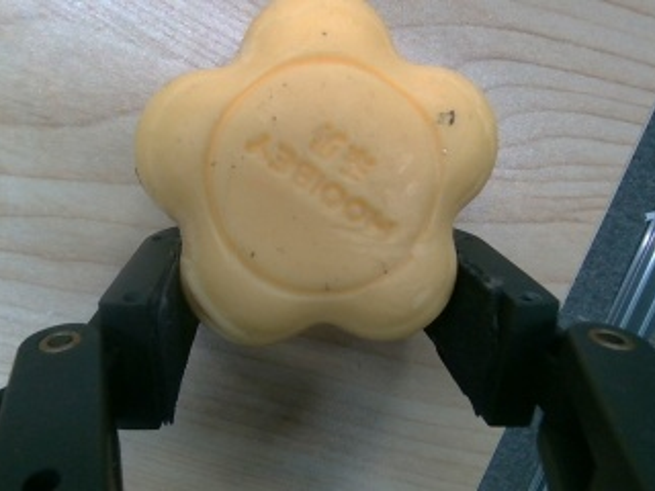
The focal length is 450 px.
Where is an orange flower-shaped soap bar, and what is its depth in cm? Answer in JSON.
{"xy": [316, 148], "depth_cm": 6.2}
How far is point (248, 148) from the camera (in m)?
0.062
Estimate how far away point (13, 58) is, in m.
0.100
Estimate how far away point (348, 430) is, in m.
0.119
